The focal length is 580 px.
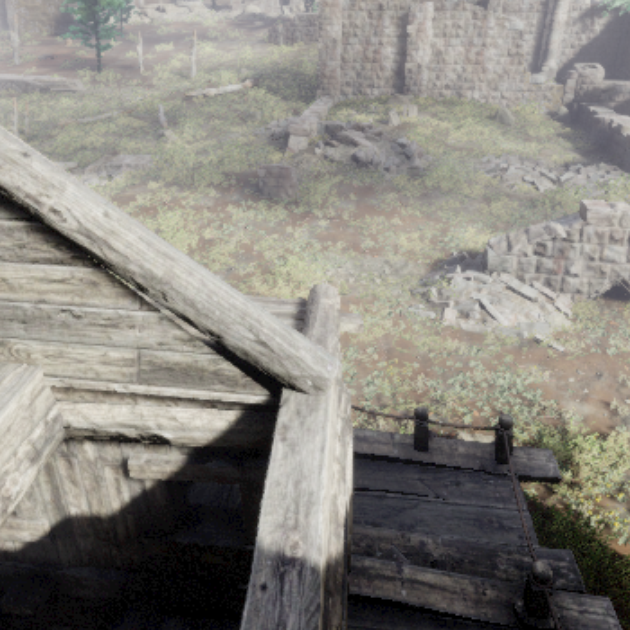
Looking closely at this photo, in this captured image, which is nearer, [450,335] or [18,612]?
[18,612]

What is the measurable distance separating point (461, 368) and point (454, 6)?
24.5 m

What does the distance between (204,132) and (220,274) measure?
1597 centimetres

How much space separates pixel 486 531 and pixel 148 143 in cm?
2534

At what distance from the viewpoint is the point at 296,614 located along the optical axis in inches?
132

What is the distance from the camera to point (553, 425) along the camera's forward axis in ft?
39.2

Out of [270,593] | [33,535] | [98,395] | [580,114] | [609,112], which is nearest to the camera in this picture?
[270,593]

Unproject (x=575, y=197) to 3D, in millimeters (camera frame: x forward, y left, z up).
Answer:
(20612, -9320, 4347)

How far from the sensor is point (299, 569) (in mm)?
3564

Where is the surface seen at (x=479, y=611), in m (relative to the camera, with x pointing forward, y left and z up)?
(6.78, -1.71, -3.01)

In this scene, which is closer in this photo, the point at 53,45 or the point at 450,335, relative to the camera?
the point at 450,335

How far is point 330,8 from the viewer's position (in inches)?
1181

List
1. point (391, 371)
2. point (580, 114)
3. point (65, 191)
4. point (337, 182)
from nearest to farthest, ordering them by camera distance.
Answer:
point (65, 191)
point (391, 371)
point (337, 182)
point (580, 114)

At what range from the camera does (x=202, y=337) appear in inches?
231

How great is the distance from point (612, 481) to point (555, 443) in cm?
106

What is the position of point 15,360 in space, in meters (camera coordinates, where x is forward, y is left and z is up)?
(4.99, 2.58, -0.36)

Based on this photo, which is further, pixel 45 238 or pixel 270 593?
pixel 45 238

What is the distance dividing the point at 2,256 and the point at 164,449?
225 centimetres

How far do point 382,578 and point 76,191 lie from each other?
17.3ft

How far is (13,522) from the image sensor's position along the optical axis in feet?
20.9

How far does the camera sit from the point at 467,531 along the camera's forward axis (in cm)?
788

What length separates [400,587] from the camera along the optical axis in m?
6.88

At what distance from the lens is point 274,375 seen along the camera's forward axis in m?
4.70
